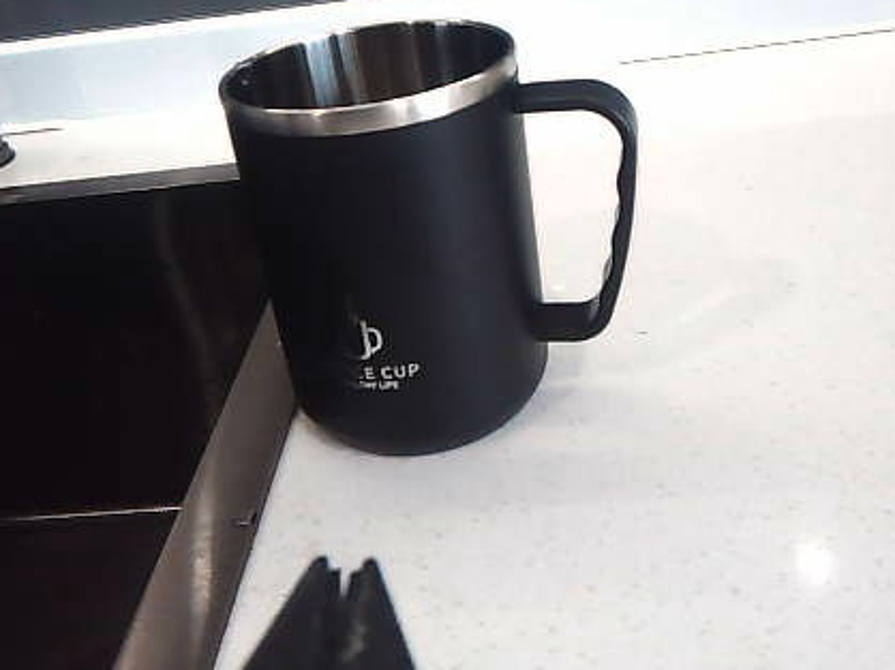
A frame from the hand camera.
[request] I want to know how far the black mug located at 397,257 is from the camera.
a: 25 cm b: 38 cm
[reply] a
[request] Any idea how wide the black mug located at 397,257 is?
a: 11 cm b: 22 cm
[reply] a
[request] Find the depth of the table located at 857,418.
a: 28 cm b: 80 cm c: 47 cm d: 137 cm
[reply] a
